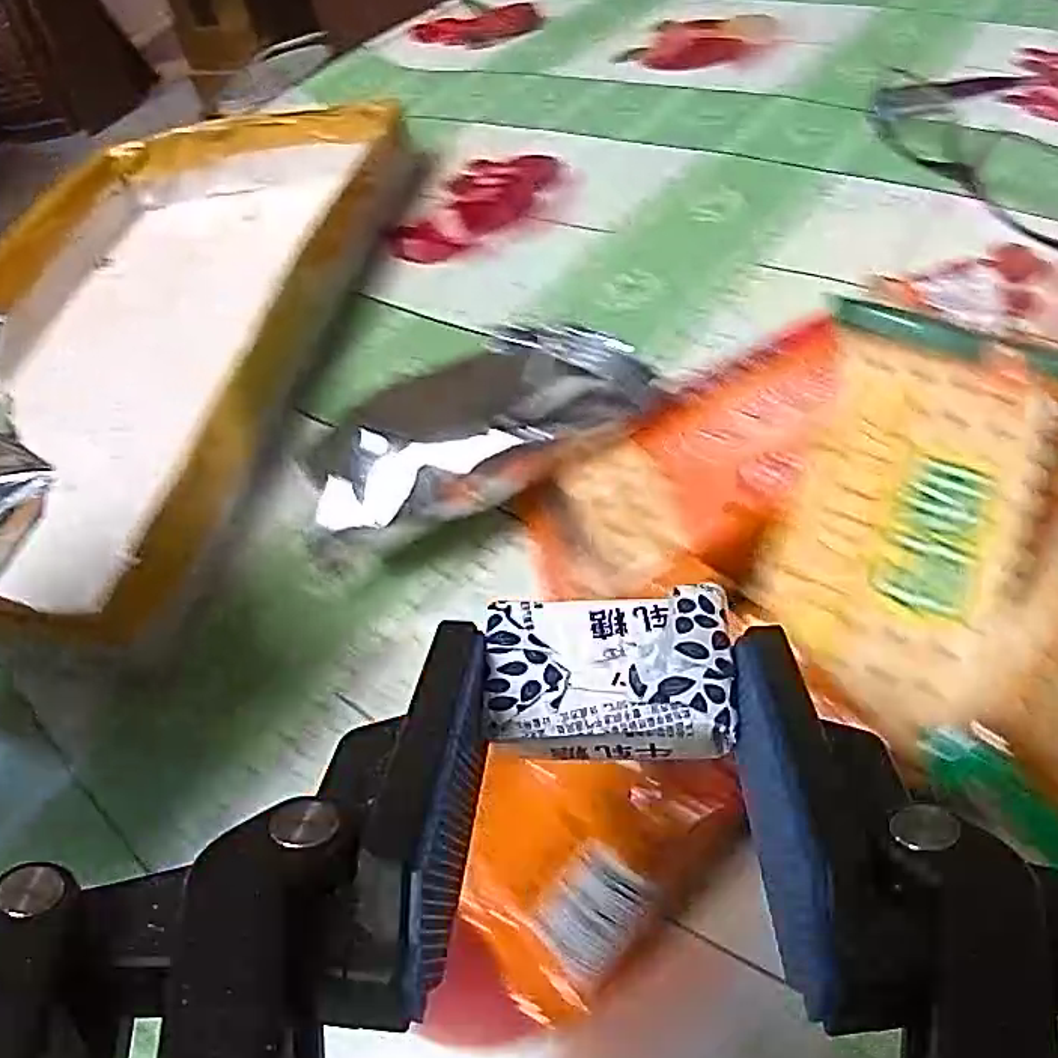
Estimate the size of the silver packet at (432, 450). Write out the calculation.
True span ≈ 9.4 cm
Edges: (314, 513), (628, 348)
Span in the image = sqrt((628 - 314)^2 + (513 - 348)^2) = 355 px
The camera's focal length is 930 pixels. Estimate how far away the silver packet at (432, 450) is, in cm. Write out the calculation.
Distance = focal length * true span / span in the image = 930 * 9.4 / 355 = 24.6 cm
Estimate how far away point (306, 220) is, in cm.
41.6
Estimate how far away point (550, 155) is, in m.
0.41
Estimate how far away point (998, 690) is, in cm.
14.4
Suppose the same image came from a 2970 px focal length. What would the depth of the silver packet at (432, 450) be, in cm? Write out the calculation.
Distance = focal length * true span / span in the image = 2970 * 9.4 / 355 = 78.6 cm
